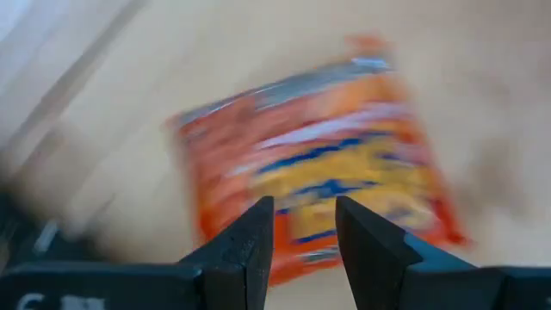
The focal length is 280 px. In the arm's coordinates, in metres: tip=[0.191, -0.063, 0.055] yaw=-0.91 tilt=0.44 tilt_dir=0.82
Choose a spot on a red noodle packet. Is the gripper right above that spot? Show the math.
Red noodle packet: pixel (314, 198)
Spot straight below the gripper: (303, 201)
Gap right in the image: about 0.005 m
Gap up in the image: about 0.002 m
Image right, in the arm's axes = (cos(yaw), sin(yaw)) = (cos(-0.91), sin(-0.91)) = (0.614, -0.790)
Image up, in the arm's axes = (-sin(yaw), cos(yaw)) = (0.790, 0.614)
Move = gap right * image right + gap up * image up = 0.005 * (0.614, -0.790) + 0.002 * (0.790, 0.614) = (0.005, -0.003) m
Target = tip + move = (0.191, -0.063) + (0.005, -0.003) = (0.196, -0.066) m
Distance to move = sqrt(0.005^2 + (-0.003)^2) = 0.006 m
Lined up (within 0.02 m)? 0.006 < 0.02, so yes
